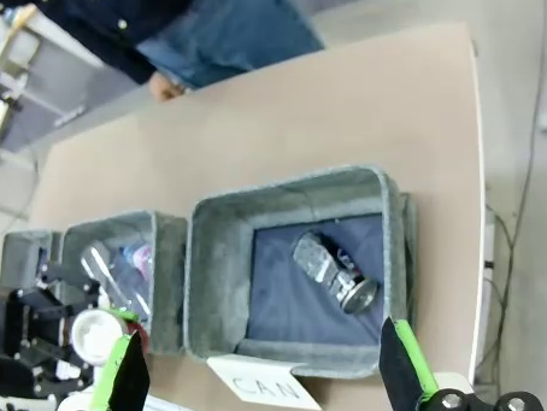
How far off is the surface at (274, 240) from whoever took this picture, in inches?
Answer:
24.8 inches from the camera.
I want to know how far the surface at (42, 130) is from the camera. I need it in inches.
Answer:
144.0 inches, roughly.
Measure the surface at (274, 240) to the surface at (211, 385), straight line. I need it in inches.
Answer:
About 9.3 inches apart.
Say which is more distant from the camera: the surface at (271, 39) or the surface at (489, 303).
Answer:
The surface at (489, 303) is more distant.
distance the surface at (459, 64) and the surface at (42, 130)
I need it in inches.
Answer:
approx 155.3 inches
